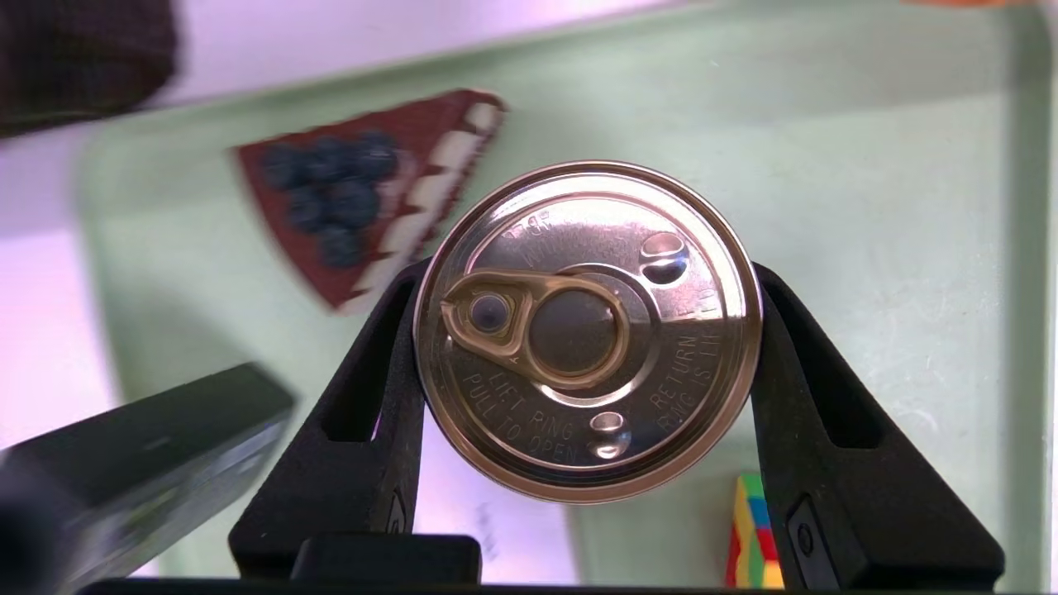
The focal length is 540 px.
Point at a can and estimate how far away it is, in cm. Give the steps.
Location: (589, 323)
Opposite edges: (413, 332), (760, 332)
Size in the image = 760 - 413 = 347 px
Real size ~ 6.4 cm
Distance from the camera = focal length * real size / size in the image = 540 * 6.4 / 347 = 10.0 cm
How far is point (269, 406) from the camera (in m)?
0.231
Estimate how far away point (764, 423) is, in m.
0.098
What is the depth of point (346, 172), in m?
0.174
